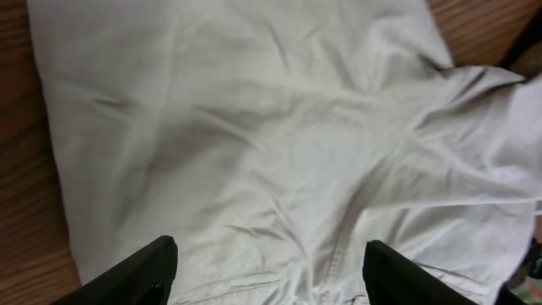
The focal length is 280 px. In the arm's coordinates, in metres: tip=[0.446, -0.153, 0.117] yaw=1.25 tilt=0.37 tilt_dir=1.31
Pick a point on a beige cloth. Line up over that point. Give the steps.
Beige cloth: pixel (277, 132)
Where the gripper would land: (210, 133)
Offset right in the image: about 0.052 m
Offset up in the image: about -0.006 m
Image right, in the arm's axes = (cos(yaw), sin(yaw)) = (cos(1.25), sin(1.25)) = (0.315, 0.949)
Image up, in the arm's axes = (-sin(yaw), cos(yaw)) = (-0.949, 0.315)
Move = offset right * image right + offset up * image up = 0.052 * (0.315, 0.949) + (-0.006) * (-0.949, 0.315) = (0.022, 0.047) m
New position = tip + move = (0.446, -0.153) + (0.022, 0.047) = (0.468, -0.106) m
Distance to move = sqrt(0.022^2 + 0.047^2) = 0.052 m
Lined up to begin with (within 0.02 m)? 0.052 >= 0.02, so no
